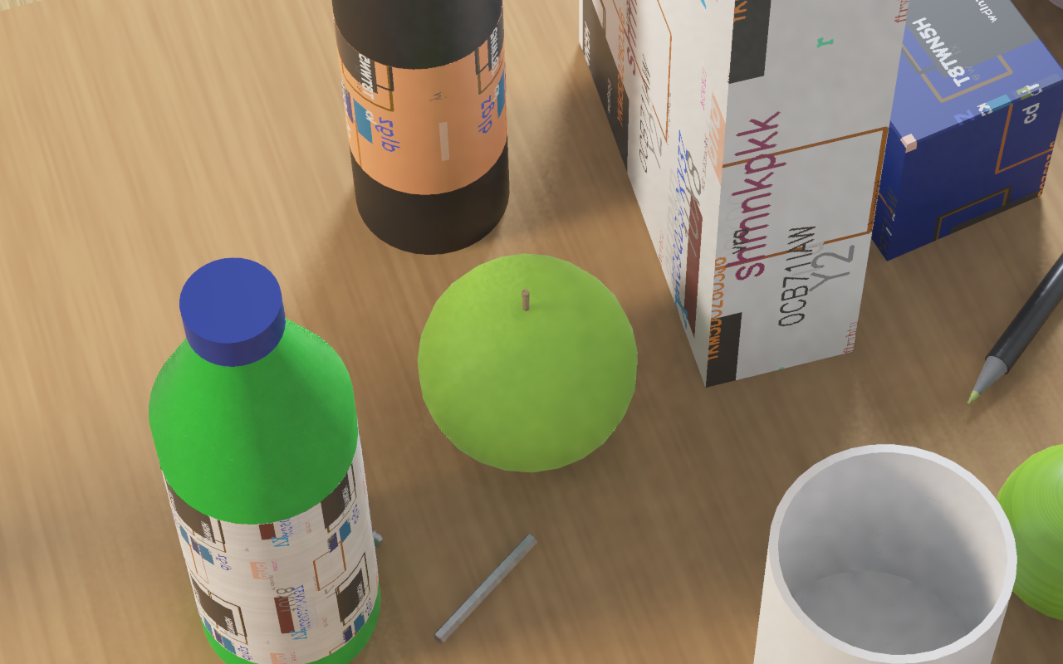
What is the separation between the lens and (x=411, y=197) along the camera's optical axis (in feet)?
3.307

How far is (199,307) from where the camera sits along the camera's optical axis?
794 mm

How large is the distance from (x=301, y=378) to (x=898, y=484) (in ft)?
0.700

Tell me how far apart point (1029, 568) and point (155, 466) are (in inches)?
12.42

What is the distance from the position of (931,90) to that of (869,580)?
0.589ft

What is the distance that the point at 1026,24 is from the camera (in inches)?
39.37

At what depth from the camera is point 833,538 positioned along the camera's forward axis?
0.934 m

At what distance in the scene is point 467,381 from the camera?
93.7 cm

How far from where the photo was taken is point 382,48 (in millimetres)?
935

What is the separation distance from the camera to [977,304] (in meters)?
1.023

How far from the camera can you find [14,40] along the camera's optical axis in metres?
1.098

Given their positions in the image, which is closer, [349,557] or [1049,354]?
[349,557]

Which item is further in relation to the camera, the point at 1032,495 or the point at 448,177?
the point at 448,177

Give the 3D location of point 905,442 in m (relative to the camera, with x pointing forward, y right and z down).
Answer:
(0.991, 0.137, 0.040)

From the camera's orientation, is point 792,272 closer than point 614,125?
Yes

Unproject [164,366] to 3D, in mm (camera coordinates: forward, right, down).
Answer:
(847, -115, 11)

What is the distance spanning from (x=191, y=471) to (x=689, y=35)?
21.7 centimetres
